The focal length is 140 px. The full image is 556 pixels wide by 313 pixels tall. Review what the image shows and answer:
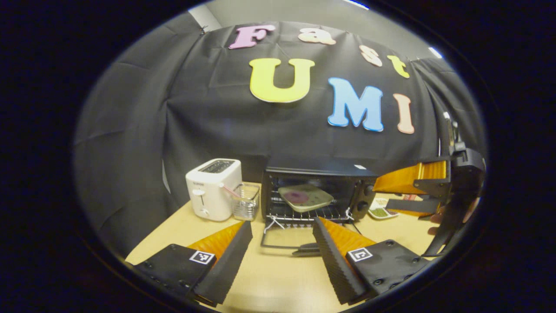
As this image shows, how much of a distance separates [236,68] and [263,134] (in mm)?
479

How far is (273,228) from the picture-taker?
388 mm

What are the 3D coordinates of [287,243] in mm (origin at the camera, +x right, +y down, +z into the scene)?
(26, 263, 319)

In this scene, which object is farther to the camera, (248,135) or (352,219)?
(248,135)

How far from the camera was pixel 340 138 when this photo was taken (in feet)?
2.22

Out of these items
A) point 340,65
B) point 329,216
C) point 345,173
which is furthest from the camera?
point 340,65

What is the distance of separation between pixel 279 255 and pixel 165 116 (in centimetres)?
90.7

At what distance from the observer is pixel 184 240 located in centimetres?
26.1

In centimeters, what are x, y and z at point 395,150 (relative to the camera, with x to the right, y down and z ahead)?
(77.5, -6.9, 67.3)

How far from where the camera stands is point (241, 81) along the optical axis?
1.979 ft

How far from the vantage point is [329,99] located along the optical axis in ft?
2.06

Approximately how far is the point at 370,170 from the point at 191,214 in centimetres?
94.0

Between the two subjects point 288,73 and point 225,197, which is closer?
point 225,197

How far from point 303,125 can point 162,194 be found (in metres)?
0.88

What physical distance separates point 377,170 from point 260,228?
0.77m

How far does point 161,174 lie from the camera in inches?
22.20

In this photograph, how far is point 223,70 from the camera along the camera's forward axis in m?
0.59

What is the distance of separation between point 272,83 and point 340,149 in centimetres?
53.0

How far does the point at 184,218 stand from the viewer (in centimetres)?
36.4

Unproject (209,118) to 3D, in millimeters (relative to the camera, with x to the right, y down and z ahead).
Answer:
(-361, -249, 636)

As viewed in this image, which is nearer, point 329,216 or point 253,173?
point 329,216

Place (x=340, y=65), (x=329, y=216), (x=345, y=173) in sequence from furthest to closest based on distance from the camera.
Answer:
1. (x=340, y=65)
2. (x=329, y=216)
3. (x=345, y=173)

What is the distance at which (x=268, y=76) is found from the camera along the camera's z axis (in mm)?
605
